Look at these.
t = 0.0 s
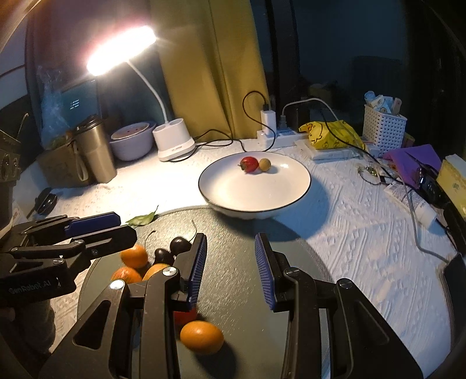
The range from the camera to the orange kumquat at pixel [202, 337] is 10.4 cm.
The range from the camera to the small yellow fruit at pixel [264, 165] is 32.1 cm.
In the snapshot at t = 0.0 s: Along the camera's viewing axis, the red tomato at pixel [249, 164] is 32.3 cm out.
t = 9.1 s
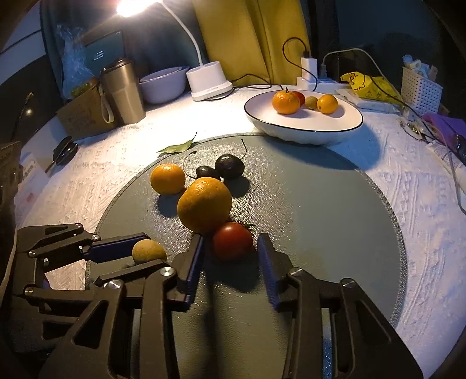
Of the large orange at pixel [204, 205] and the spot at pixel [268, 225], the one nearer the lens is the large orange at pixel [204, 205].
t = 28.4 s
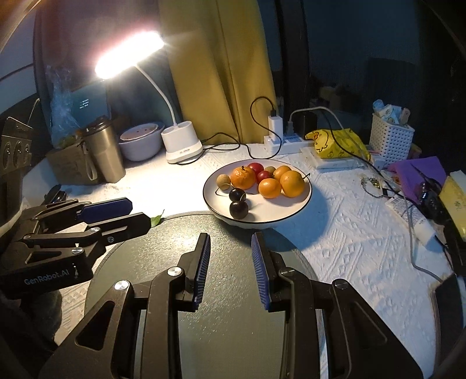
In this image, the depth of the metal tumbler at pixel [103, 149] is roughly 34.3 cm.
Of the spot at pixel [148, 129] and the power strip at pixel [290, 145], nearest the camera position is the power strip at pixel [290, 145].
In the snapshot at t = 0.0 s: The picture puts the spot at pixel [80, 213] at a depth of 28.8 cm.
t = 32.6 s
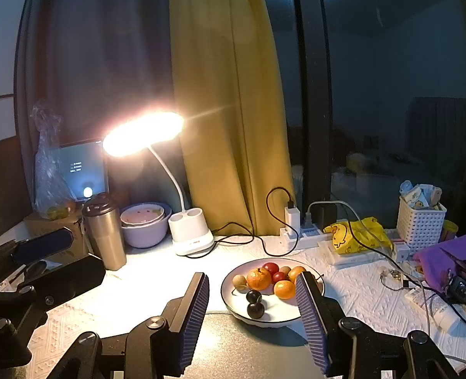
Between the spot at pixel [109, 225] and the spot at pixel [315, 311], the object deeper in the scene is the spot at pixel [109, 225].
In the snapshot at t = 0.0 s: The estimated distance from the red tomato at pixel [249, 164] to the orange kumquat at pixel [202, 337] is 27.8 cm.
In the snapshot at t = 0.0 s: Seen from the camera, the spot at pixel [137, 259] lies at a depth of 18.0 cm.
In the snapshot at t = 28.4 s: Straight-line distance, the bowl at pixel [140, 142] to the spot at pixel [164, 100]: 12.7 cm.
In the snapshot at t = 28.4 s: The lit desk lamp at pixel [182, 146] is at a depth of 47.1 cm.
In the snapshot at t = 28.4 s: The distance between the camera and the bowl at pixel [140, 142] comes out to 41.4 cm.
